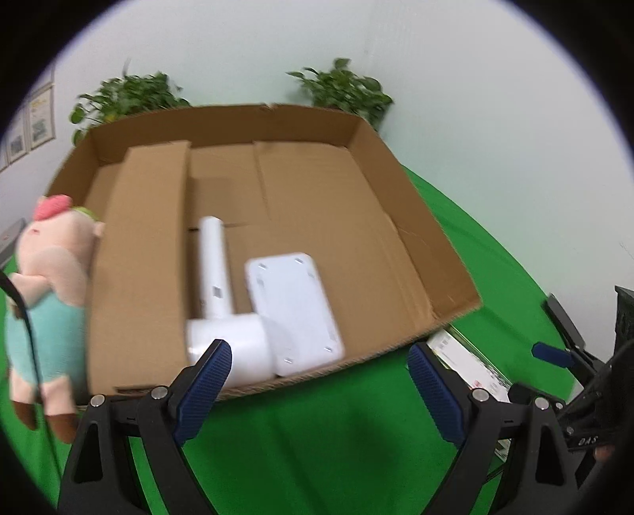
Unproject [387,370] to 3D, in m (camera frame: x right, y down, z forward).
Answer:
(0.070, 0.097, 0.231)

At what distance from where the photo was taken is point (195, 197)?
0.824 feet

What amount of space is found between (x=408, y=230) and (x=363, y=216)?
0.193 feet

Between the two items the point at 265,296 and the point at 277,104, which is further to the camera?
the point at 277,104

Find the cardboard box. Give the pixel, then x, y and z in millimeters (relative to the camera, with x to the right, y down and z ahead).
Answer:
(396, 246), at (95, -37, 290)

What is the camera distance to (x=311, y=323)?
20.2 cm

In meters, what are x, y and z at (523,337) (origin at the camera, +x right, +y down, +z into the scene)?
(0.326, 0.098, 0.282)

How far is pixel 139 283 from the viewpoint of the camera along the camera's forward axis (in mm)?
136

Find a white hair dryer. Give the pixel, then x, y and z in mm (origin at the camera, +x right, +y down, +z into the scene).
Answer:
[226,317], at (-68, 30, 170)

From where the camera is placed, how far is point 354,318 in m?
0.233

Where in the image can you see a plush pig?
[48, 301]

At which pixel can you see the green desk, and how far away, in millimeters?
(317, 436), 174 millimeters

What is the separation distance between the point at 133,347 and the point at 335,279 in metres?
0.190

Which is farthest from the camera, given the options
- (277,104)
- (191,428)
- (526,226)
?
(526,226)

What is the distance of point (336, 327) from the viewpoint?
0.223 metres

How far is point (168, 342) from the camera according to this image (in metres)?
0.126

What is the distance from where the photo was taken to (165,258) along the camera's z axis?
15.2 cm

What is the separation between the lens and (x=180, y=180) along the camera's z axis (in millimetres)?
191

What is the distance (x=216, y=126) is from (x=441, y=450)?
19.11 inches

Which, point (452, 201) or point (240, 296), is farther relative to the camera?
point (452, 201)

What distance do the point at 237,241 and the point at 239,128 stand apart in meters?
0.194
